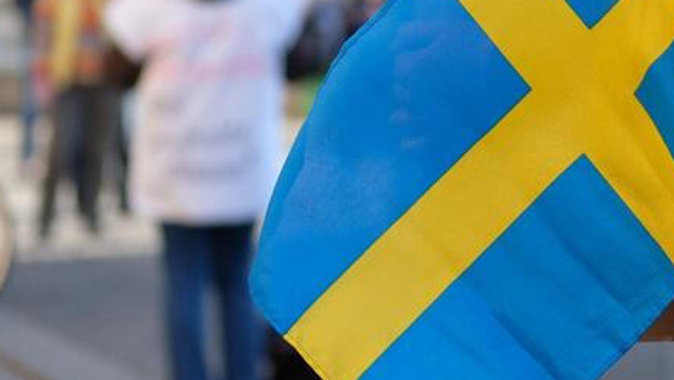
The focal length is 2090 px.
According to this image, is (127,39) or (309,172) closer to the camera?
(309,172)

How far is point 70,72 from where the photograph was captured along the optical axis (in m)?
13.0

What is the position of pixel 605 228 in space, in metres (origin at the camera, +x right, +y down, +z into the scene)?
(0.27, 0.04, 2.09)

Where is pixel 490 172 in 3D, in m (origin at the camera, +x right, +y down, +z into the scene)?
(0.15, -0.02, 2.09)

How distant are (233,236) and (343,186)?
5.18 m

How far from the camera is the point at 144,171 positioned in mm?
7118

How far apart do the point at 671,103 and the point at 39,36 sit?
12407 millimetres

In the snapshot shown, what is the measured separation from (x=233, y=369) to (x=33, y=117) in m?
9.96

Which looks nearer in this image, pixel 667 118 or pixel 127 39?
pixel 667 118

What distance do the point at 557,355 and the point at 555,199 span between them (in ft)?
0.52

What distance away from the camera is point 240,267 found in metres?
7.25

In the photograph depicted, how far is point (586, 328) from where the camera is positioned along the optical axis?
6.86 feet

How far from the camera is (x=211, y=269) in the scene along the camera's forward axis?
7242 millimetres

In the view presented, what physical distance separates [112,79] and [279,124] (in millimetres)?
641

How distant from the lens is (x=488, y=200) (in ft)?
6.84

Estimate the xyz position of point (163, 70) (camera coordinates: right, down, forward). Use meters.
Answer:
(-0.59, -0.40, 7.10)

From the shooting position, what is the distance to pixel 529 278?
2.10m

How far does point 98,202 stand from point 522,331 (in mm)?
11165

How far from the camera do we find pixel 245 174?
708cm

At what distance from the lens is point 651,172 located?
6.77ft

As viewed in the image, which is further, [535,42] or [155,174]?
[155,174]
